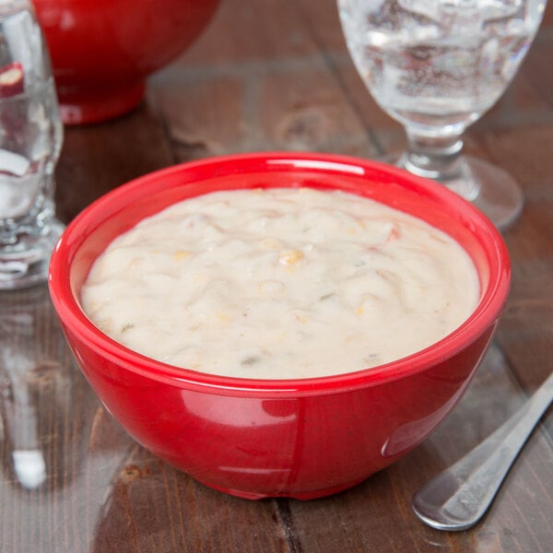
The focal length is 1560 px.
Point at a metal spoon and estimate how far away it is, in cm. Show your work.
Pixel: (479, 471)
Endpoints: (429, 524), (551, 373)
Apparent size = sqrt((551 - 429)**2 + (524 - 373)**2) = 194 px
Real size ~ 5.1 cm
Depth = focal length * real size / apparent size = 1560 * 5.1 / 194 = 41.0 cm
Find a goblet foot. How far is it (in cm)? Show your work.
Pixel: (477, 186)
Endpoints: (387, 157), (522, 206)
Apparent size = sqrt((522 - 387)**2 + (206 - 157)**2) = 144 px
Real size ~ 5.1 cm
Depth = focal length * real size / apparent size = 1560 * 5.1 / 144 = 55.2 cm
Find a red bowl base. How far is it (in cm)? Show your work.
Pixel: (99, 102)
Endpoints: (60, 111), (143, 94)
Apparent size = sqrt((143 - 60)**2 + (111 - 94)**2) = 85 px
Real size ~ 3.3 cm
Depth = focal length * real size / apparent size = 1560 * 3.3 / 85 = 60.6 cm
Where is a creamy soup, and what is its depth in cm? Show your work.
Pixel: (280, 285)
Endpoints: (84, 288), (476, 282)
Apparent size = sqrt((476 - 84)**2 + (288 - 282)**2) = 392 px
Real size ~ 10.4 cm
Depth = focal length * real size / apparent size = 1560 * 10.4 / 392 = 41.4 cm
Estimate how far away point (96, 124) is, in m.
0.613
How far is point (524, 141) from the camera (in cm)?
59.2
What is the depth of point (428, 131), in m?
0.550
